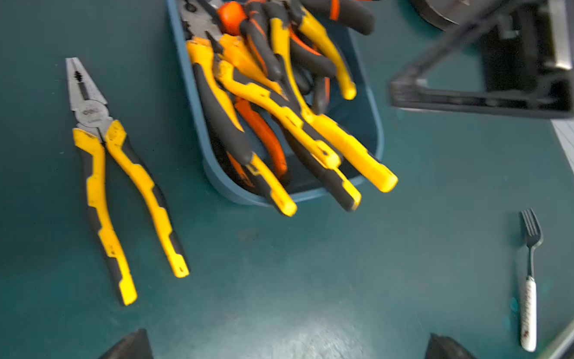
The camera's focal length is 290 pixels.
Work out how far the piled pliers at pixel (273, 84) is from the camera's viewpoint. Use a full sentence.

The estimated depth of the piled pliers at pixel (273, 84) from the camera is 22.6 cm.

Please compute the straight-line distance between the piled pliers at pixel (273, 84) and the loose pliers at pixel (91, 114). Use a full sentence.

The actual distance between the piled pliers at pixel (273, 84) and the loose pliers at pixel (91, 114) is close to 13.7 cm.

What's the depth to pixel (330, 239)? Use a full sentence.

Pixel (330, 239) appears at a camera distance of 29.3 cm.

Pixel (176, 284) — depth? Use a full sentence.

The estimated depth of pixel (176, 284) from the camera is 22.8 cm.

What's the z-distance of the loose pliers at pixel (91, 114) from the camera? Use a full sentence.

In this image, the depth of the loose pliers at pixel (91, 114) is roughly 22.0 cm.

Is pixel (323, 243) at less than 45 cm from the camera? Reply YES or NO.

YES

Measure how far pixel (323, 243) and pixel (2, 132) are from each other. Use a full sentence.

In the real scene, pixel (323, 243) and pixel (2, 132) are separated by 26.6 cm, point to point.

